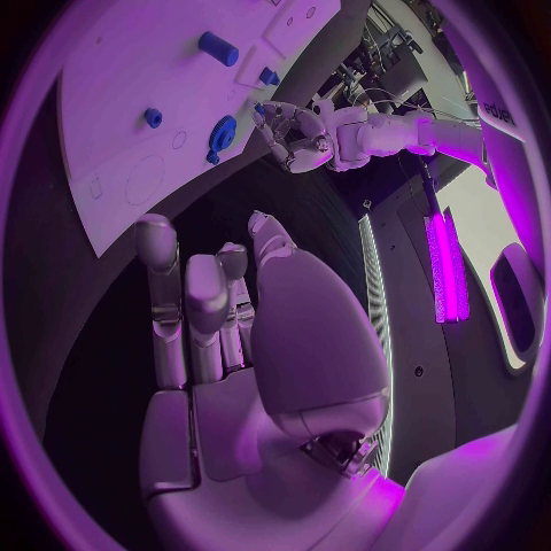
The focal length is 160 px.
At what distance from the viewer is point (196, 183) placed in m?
0.31

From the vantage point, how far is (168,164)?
0.17 m

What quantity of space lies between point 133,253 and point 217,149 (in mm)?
220

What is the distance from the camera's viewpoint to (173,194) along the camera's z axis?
9.86 inches

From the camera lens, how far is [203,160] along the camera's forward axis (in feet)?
0.81

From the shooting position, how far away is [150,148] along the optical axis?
0.13 meters

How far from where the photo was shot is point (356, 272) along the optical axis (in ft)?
7.09

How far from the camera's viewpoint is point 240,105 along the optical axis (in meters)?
0.21

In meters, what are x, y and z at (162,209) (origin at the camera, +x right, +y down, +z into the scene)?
(-0.206, -0.099, 0.241)

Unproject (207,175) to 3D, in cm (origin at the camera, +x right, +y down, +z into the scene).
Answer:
(-15.5, -19.4, 32.7)

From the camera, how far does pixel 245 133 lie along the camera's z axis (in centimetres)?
31.3

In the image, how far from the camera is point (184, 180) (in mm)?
237

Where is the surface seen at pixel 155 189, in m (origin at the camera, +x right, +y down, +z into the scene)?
(-0.176, -0.104, 0.183)
